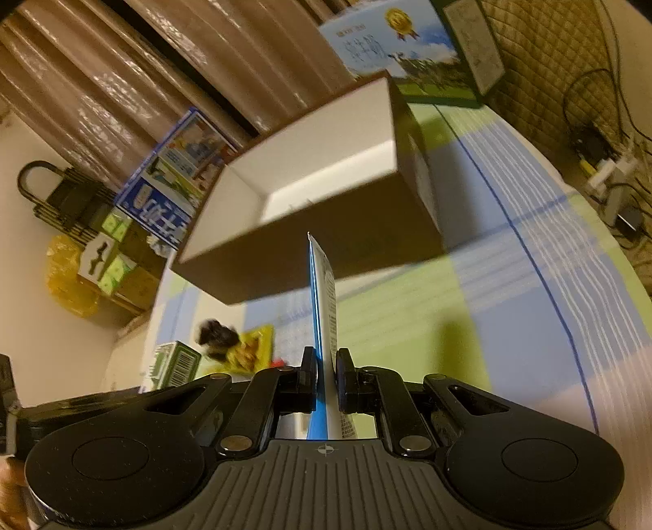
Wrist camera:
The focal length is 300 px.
**Is the surface at column 278, row 346 more than 20 cm from where the picture was taken? Return a boolean.**
True

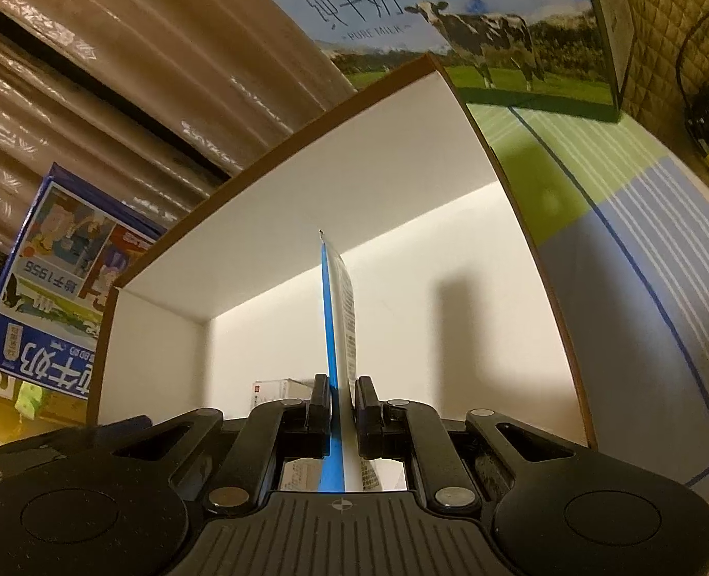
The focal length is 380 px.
**Is the surface at column 477, row 268 more than 40 cm from where the picture was taken? Return a boolean.**
False

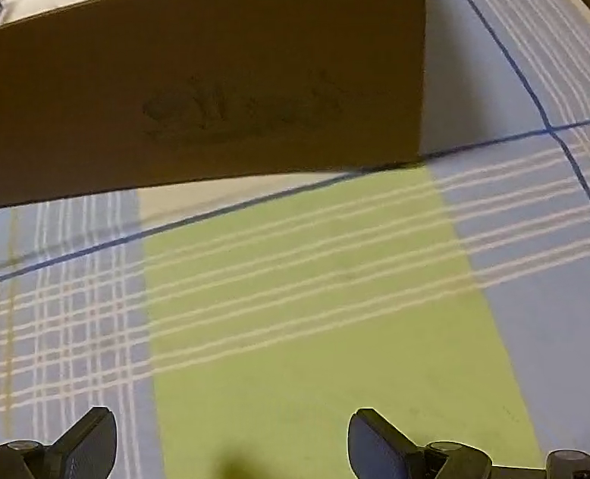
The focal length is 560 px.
**Is the surface at column 475, row 237 more than 10 cm from where the picture was taken? Return a boolean.**
True

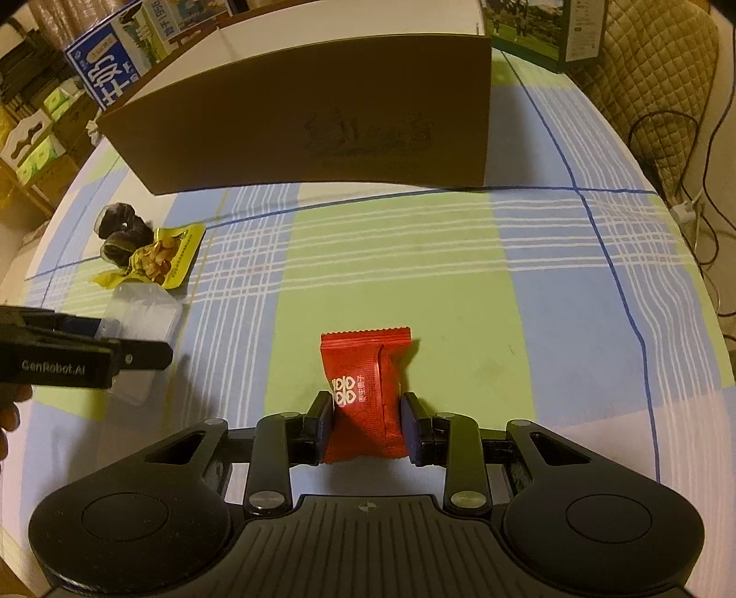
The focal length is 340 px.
**Is the surface at column 315, row 238 more than 56 cm from where the picture was taken? Return a boolean.**
False

